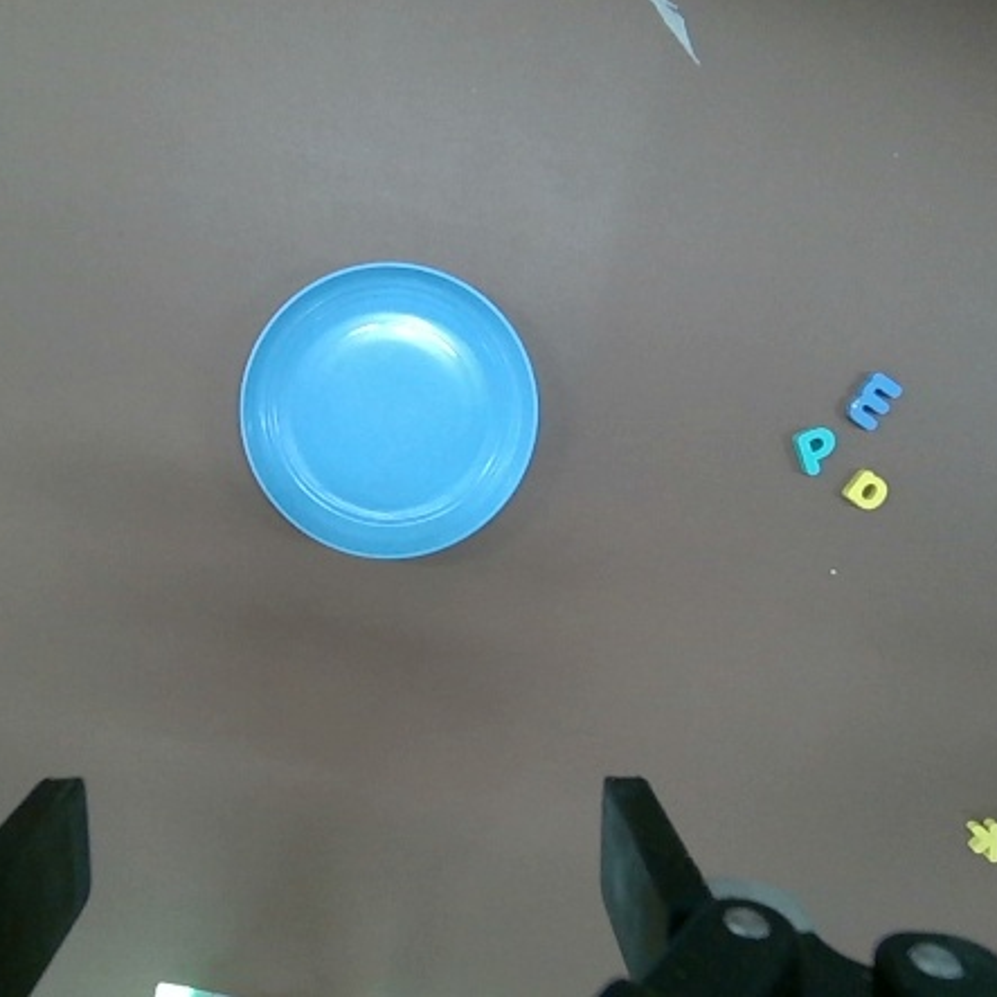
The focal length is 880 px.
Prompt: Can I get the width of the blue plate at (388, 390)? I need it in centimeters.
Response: 19.6 cm.

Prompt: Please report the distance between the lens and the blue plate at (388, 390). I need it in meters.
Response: 0.594 m.

